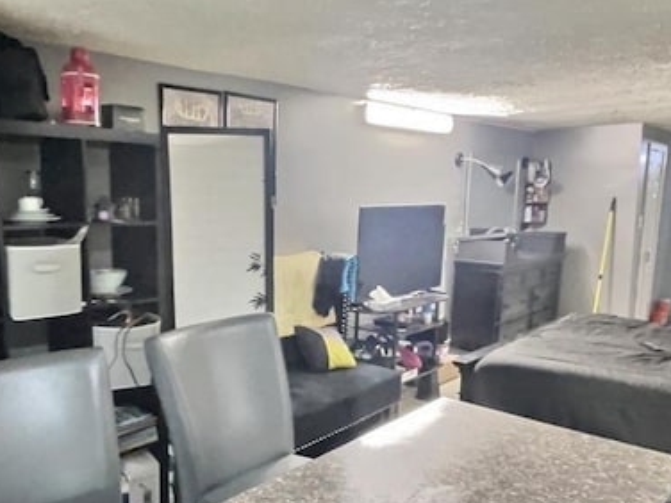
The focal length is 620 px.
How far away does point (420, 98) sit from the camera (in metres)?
4.17

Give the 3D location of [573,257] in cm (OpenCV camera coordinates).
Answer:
(226, 8, 639)

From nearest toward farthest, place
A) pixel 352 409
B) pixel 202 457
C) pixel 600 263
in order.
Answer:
pixel 202 457, pixel 352 409, pixel 600 263

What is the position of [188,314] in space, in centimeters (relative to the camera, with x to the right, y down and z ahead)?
(-70, 30, 285)

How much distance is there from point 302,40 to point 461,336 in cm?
334

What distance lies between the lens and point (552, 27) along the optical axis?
243 centimetres

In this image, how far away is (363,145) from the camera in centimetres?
427

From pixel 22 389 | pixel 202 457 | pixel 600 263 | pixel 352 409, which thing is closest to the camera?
pixel 22 389

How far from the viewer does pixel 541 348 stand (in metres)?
3.32

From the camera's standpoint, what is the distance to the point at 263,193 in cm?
309

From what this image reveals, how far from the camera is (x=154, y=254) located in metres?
2.59

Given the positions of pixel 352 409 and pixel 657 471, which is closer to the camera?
pixel 657 471

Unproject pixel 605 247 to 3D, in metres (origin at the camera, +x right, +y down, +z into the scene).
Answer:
(2.47, -0.02, 6.20)

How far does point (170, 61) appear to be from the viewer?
2.83m

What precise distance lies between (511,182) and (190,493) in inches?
200

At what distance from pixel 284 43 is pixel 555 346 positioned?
2.06 metres

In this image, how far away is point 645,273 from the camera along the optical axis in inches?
261

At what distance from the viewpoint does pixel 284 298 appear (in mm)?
3579

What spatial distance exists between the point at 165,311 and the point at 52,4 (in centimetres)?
128

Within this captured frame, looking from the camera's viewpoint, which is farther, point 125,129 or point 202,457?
point 125,129

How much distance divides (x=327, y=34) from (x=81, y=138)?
101 cm

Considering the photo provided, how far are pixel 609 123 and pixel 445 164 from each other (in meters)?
1.82

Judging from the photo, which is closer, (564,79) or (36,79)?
(36,79)
